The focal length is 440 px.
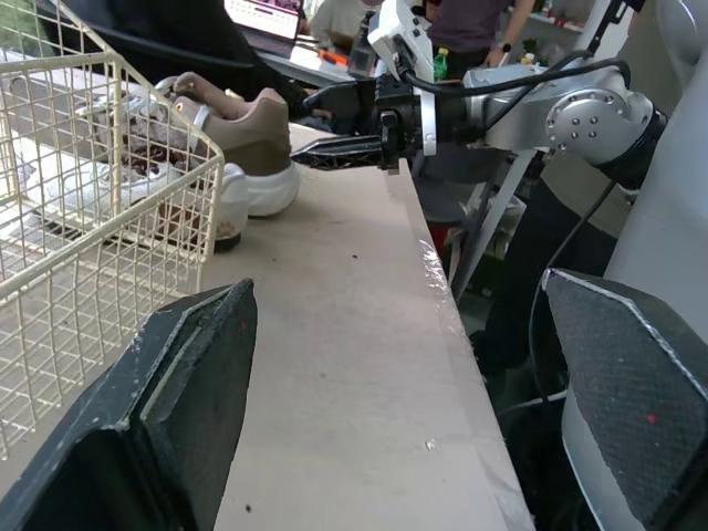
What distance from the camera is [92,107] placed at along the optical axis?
25.9 cm

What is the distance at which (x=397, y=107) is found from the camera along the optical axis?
359 mm

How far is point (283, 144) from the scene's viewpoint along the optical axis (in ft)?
1.340

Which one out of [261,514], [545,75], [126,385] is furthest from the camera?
[545,75]

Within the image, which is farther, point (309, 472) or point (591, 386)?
point (309, 472)

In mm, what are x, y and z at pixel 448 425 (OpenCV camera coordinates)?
(58, 101, 272)

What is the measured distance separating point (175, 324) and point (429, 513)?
199 mm

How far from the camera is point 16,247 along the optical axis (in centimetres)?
28.8

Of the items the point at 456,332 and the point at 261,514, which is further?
the point at 456,332

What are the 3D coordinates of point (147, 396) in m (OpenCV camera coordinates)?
(-0.029, 0.018, 0.060)

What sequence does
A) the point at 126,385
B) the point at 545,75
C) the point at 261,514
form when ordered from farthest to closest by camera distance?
the point at 545,75
the point at 261,514
the point at 126,385

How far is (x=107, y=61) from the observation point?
0.242 meters

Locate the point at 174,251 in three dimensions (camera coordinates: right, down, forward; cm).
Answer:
(-12.6, -0.9, 30.0)

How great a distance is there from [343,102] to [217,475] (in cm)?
37.7

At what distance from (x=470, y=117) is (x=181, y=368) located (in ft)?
1.149

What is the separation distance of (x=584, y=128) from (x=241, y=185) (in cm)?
27.7

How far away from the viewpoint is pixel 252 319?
0.322 feet

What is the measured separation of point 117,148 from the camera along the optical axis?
27.8cm

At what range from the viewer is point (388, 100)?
14.02 inches

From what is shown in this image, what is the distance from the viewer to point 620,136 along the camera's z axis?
0.341 m

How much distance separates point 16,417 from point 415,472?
19.4cm

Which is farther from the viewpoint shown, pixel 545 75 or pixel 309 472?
pixel 545 75

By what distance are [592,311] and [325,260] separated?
32.0 cm
